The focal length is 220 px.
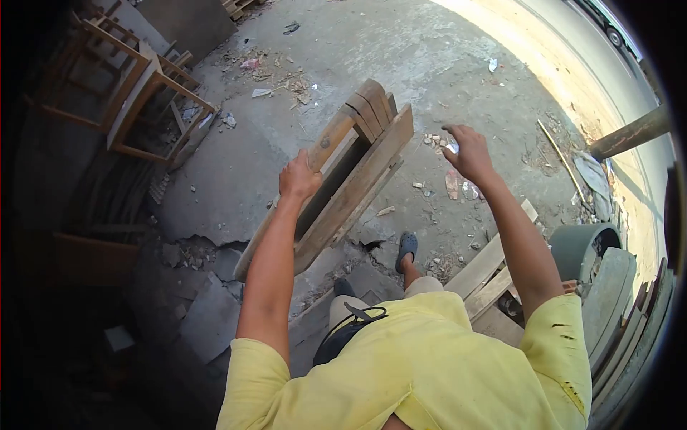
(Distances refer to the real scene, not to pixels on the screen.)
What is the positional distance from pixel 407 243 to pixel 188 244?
6.078 feet

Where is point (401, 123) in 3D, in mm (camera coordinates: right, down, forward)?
(184, -300, 647)

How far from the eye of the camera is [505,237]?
0.31 meters

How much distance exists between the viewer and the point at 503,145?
1.20 meters

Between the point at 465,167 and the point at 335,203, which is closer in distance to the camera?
the point at 465,167

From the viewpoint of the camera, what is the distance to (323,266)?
4.503ft

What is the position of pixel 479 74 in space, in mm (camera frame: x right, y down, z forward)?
(1087, -1141, 1246)

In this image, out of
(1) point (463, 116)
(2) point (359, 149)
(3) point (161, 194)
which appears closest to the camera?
(2) point (359, 149)

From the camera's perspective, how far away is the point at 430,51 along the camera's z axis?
4.284ft

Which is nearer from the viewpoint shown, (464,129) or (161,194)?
(464,129)

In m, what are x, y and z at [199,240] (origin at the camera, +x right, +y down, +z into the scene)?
(-1.259, 0.195, 1.662)

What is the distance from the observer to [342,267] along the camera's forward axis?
1.36 metres

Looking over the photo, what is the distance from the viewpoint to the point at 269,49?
1.61m

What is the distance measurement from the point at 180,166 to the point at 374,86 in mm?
1895

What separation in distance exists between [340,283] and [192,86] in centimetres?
232.8

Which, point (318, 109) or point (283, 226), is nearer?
point (283, 226)

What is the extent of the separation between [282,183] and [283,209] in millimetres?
89

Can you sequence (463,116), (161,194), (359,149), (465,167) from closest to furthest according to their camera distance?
(465,167) → (359,149) → (463,116) → (161,194)

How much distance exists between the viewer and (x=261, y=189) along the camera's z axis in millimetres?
1450

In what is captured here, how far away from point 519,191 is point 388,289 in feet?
3.70

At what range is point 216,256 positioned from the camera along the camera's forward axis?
1.64 meters

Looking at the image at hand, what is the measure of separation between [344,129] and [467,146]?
26.2 cm

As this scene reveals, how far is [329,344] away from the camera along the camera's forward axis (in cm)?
40.9
